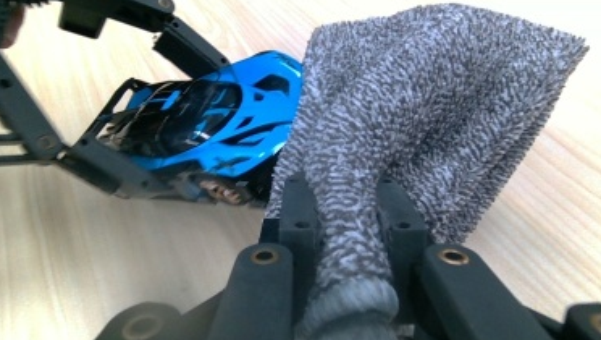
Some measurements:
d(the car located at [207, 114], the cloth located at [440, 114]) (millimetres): 92
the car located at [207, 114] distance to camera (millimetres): 148
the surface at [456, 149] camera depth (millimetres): 106
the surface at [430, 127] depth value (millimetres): 104
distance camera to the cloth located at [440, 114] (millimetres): 102
